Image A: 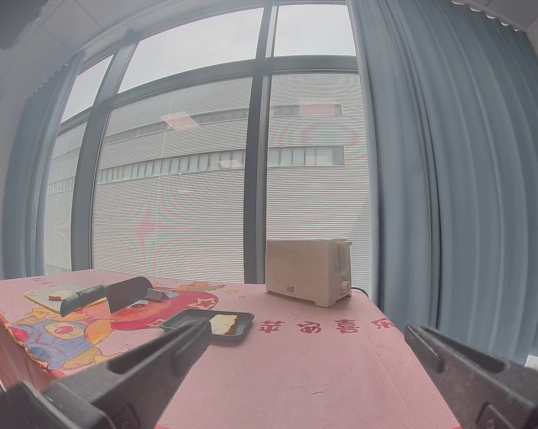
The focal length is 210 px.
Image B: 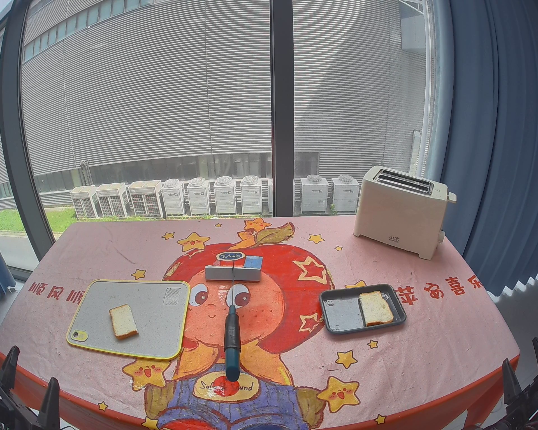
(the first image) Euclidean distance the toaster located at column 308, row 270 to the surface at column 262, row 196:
63.0 cm
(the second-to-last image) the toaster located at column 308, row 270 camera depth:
48.5 cm
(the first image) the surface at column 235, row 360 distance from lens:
25.0 cm
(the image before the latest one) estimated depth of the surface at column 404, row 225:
69.7 cm
